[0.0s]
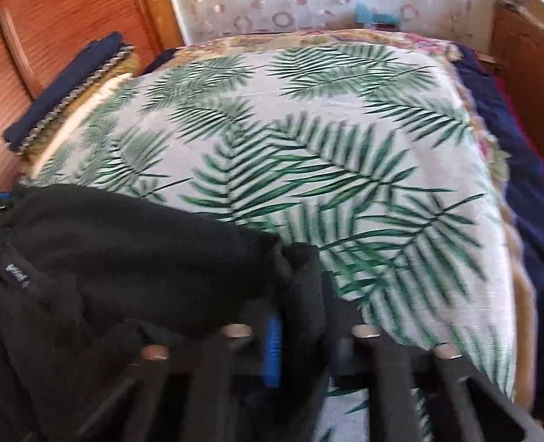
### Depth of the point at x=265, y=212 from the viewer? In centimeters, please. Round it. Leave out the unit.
17

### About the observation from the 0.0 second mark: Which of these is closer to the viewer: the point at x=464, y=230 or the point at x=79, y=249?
point at x=464, y=230

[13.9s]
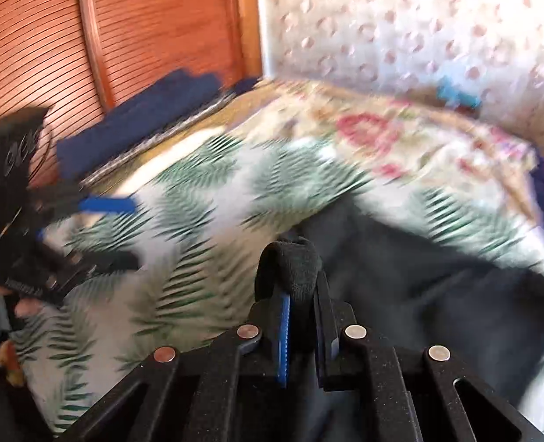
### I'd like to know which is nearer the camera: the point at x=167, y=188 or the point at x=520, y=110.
point at x=167, y=188

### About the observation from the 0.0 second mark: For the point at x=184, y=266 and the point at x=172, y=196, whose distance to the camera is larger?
point at x=172, y=196

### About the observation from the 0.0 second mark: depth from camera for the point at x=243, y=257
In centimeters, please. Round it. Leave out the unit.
14

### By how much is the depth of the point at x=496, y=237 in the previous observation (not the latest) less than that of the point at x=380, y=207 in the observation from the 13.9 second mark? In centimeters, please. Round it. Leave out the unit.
21

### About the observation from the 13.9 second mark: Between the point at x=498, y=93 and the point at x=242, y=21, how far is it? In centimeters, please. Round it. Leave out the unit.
155

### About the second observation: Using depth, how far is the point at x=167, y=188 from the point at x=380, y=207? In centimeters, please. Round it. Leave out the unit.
31

